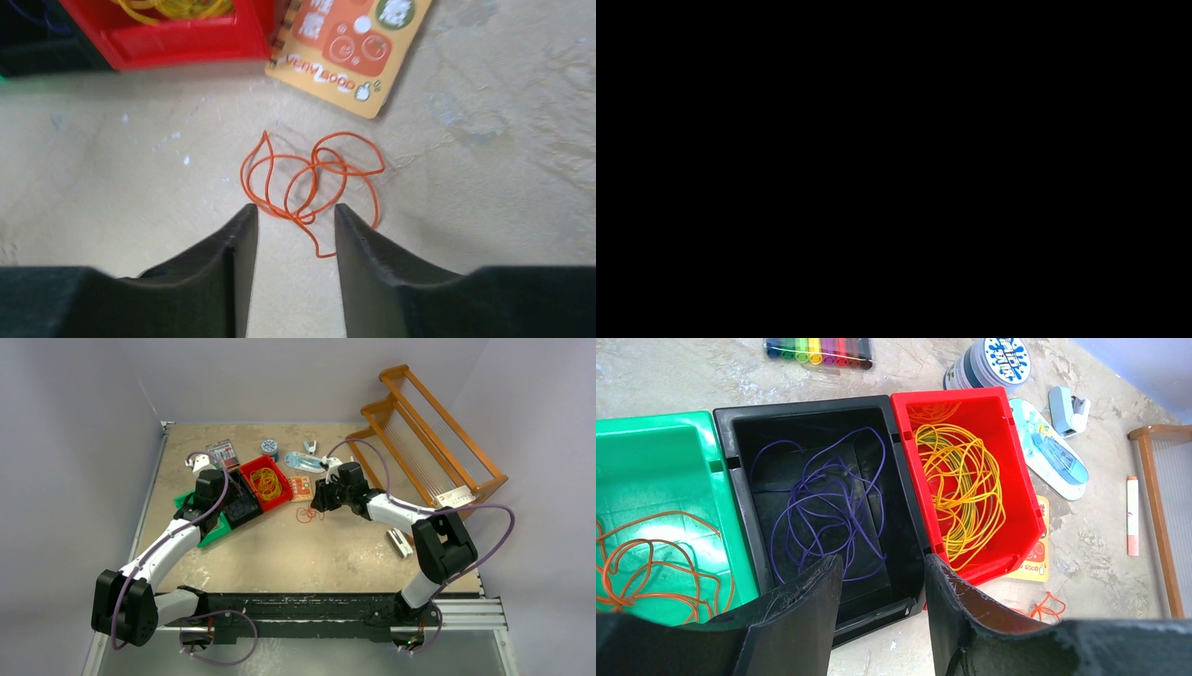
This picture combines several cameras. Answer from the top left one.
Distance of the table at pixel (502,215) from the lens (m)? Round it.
0.18
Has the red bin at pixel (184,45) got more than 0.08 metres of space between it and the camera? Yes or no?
Yes.
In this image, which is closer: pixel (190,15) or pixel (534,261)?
pixel (534,261)
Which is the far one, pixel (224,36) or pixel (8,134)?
pixel (8,134)
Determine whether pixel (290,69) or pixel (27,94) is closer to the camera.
pixel (290,69)
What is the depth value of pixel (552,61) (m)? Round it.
0.17
